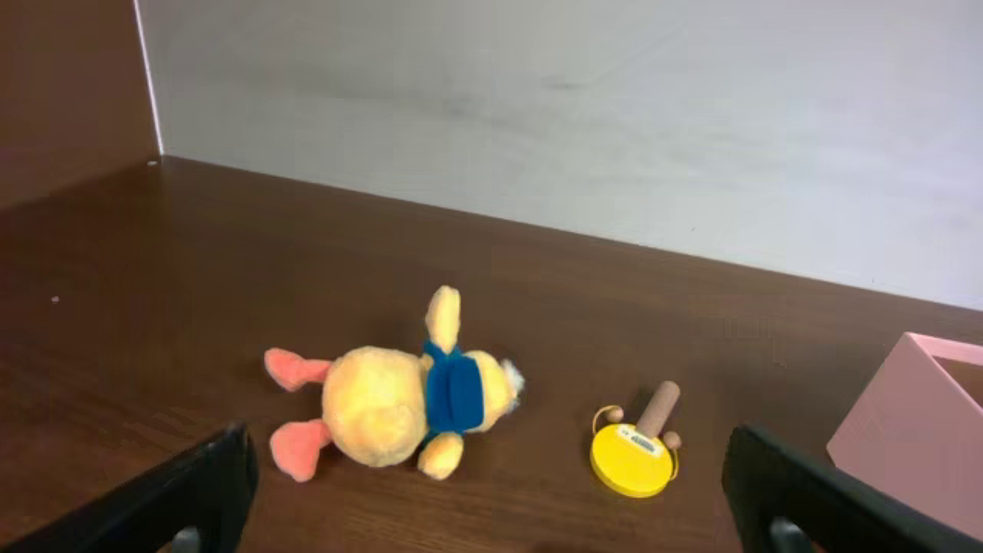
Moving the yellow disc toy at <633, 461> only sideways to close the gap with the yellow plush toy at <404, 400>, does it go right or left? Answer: left
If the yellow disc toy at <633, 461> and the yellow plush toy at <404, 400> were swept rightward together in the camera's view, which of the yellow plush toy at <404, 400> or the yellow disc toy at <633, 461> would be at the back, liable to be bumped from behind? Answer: the yellow plush toy
